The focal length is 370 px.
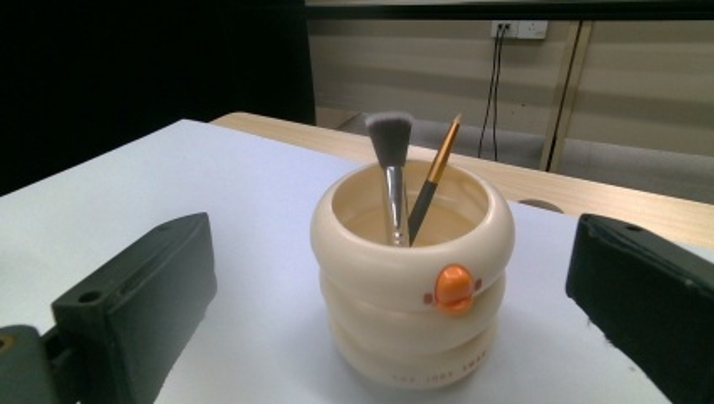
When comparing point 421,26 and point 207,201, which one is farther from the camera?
point 421,26

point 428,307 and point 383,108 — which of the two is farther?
point 383,108

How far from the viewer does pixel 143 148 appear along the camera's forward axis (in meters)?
0.518

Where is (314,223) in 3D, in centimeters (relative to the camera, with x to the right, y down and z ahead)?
(-2.2, 1.1, 18.8)

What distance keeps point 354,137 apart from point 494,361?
38.1 cm

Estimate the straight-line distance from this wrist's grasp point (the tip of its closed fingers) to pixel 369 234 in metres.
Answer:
0.123

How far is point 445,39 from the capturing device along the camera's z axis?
4.554 ft

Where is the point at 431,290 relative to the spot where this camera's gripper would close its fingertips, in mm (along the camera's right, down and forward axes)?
(23, 31, 40)

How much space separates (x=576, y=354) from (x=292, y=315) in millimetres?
180

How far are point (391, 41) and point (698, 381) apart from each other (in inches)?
63.22

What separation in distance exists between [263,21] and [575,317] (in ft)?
4.396

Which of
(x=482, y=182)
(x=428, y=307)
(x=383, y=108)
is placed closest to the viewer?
(x=428, y=307)

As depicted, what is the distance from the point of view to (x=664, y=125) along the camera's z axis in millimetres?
1170

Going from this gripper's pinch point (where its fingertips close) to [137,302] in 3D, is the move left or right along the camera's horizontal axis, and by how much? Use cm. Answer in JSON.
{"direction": "left", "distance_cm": 4.6}

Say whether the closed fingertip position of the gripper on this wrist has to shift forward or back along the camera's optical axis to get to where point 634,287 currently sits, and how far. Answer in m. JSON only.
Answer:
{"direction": "back", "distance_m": 0.041}

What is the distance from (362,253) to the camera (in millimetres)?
163

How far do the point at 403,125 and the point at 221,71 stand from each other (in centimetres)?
133.5

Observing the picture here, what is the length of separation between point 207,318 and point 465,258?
19.4cm

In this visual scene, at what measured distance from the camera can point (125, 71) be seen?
104.9 cm

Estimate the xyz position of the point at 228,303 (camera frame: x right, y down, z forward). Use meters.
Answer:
(-0.095, 0.076, 0.269)

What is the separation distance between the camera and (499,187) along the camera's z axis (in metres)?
0.395

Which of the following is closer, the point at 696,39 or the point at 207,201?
the point at 207,201

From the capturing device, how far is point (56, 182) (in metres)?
0.456

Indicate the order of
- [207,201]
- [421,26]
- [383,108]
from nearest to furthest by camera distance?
[207,201] → [421,26] → [383,108]

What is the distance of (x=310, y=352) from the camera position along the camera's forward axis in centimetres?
23.0

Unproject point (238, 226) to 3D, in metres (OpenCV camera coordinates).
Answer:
(-0.113, 0.024, 0.348)

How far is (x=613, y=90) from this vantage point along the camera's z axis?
1202 mm
